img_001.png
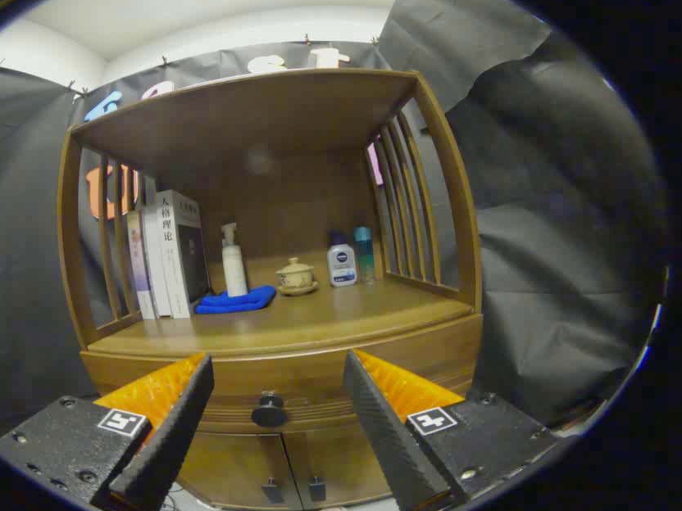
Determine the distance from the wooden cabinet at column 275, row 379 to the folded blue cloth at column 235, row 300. Approx. 9.4 in.
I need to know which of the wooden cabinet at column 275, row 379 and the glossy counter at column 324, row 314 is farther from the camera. The glossy counter.
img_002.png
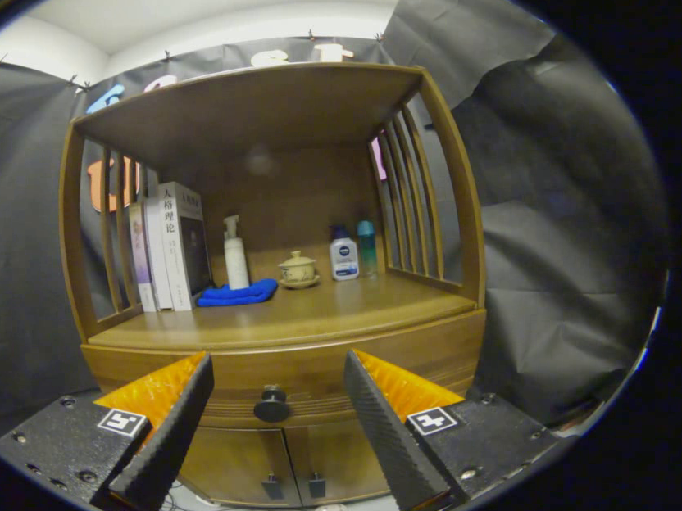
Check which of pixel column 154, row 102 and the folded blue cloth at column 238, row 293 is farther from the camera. The folded blue cloth at column 238, row 293.
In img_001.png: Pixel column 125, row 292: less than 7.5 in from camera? No.
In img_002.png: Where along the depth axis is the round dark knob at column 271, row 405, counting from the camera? Approx. 8.6 in.
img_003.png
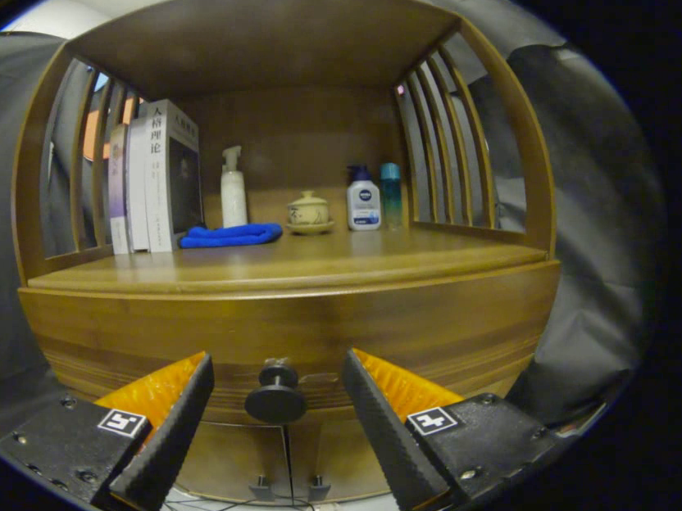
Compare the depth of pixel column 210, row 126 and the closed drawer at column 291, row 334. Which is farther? Pixel column 210, row 126.
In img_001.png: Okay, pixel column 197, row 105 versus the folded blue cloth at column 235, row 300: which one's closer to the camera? Pixel column 197, row 105.
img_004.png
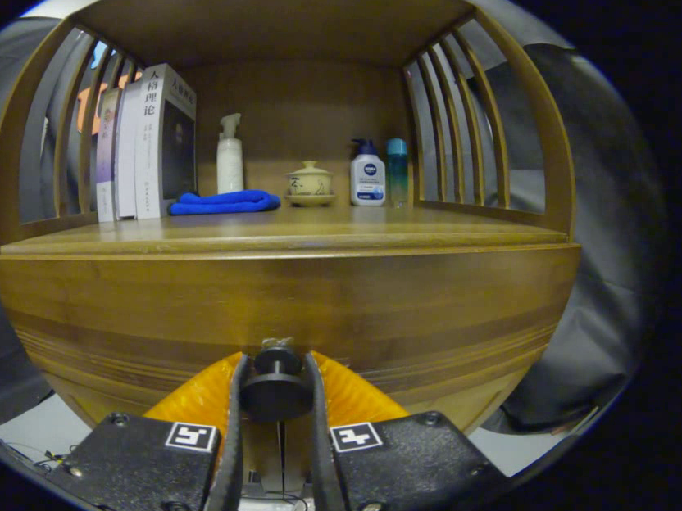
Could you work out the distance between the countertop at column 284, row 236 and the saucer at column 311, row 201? Approx. 11.0 in.
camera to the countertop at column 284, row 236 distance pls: Approx. 5.0 in.
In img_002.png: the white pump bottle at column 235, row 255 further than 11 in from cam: Yes.
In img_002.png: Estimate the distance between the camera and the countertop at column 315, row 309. Approx. 15.1 in.
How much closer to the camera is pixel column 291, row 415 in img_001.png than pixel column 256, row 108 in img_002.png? 4.3 in.
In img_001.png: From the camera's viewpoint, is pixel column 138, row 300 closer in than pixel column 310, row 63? Yes.
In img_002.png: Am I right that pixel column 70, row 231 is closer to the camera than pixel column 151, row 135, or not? Yes.
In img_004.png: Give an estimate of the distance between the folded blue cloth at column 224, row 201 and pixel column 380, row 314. Approx. 10.4 in.
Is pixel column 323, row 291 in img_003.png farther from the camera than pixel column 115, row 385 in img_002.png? No.
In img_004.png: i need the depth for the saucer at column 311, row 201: Approx. 15.5 in.
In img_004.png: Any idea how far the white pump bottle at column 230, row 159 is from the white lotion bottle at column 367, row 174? Approx. 9.3 in.
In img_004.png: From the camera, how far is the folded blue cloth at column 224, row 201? Approx. 12.0 in.
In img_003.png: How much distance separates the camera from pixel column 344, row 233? Approx. 17.5 in.
